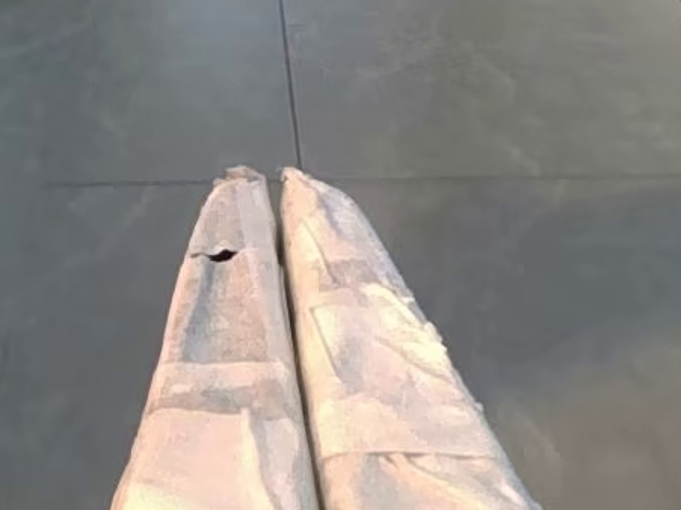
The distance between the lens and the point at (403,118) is 129.9 cm.
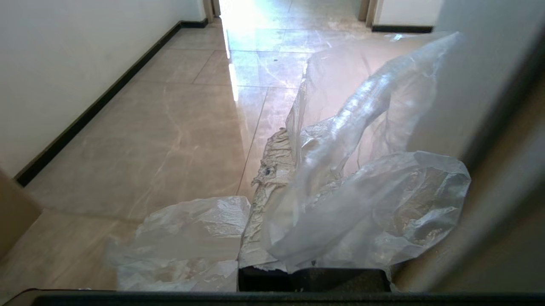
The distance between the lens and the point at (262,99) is 131.9 cm.
